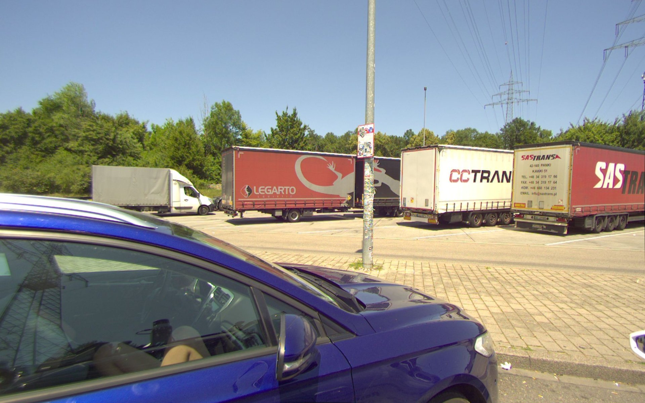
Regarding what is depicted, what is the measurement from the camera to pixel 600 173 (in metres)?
15.7

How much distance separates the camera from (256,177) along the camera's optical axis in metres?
17.9

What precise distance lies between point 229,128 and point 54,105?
24.0m

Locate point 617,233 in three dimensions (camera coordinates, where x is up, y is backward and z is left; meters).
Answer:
(-1.28, -14.68, -12.98)

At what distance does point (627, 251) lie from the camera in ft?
34.0

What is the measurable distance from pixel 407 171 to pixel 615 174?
33.7ft

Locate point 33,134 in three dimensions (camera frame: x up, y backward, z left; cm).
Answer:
(769, -3810, 3353)

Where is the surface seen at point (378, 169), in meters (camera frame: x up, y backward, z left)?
(2.23, -22.22, -3.58)

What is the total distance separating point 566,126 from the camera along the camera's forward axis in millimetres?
38309

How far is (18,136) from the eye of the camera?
37.8m

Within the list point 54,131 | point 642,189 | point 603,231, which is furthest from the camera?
point 54,131

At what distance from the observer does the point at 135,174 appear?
2120 cm

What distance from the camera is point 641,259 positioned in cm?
880

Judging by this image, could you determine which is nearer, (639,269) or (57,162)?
(639,269)

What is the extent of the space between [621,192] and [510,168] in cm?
650

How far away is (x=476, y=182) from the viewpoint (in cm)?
1739

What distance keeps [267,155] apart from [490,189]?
40.4 feet

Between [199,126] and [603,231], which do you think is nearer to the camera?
[603,231]

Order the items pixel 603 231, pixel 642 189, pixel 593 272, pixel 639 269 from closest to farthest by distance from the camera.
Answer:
pixel 593 272
pixel 639 269
pixel 603 231
pixel 642 189

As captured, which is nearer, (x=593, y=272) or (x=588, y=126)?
(x=593, y=272)

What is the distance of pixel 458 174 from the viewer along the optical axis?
653 inches

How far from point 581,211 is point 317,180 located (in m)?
13.1

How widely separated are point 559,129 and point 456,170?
1245 inches
